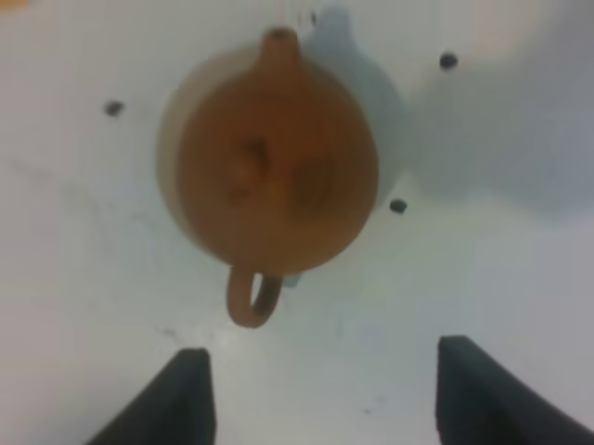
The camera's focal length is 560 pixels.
### How far from the tips of my gripper is the teapot at column 277, row 176? (Unit: inches) No need to be exact.
4 in

